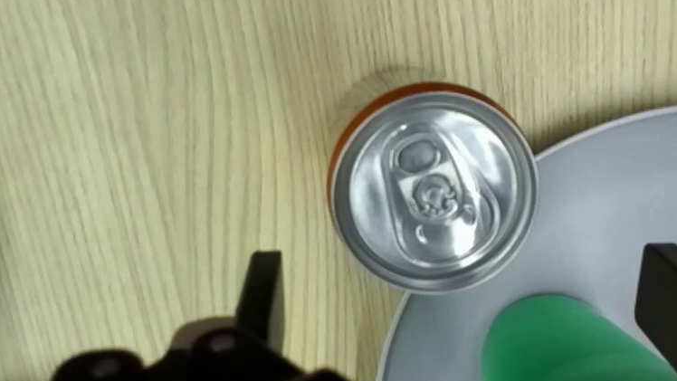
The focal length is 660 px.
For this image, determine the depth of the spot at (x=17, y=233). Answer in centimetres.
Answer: 28.2cm
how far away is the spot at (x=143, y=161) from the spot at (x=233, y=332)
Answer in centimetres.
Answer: 17.5cm
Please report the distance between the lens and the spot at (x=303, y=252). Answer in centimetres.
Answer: 28.3cm
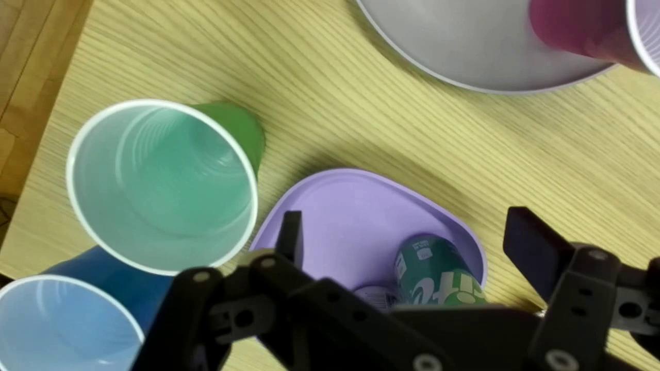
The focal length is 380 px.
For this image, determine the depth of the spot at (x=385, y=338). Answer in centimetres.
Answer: 7.5cm
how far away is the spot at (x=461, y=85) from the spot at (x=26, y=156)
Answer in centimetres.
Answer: 125.3cm
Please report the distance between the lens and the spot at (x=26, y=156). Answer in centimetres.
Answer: 106.7cm
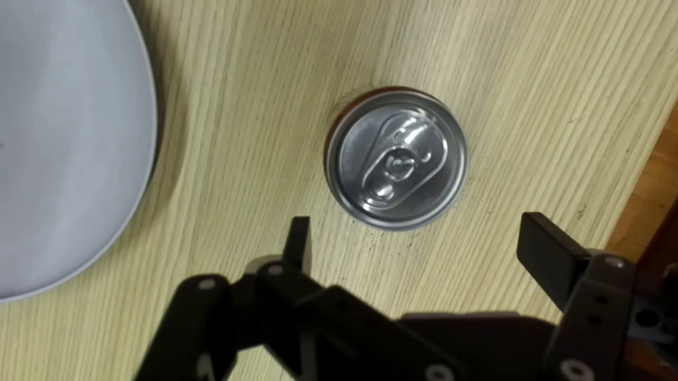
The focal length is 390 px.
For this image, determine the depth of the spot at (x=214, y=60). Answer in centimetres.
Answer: 23.3cm
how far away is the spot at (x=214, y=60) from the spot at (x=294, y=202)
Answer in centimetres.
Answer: 10.1cm
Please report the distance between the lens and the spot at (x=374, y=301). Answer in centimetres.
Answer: 27.8cm
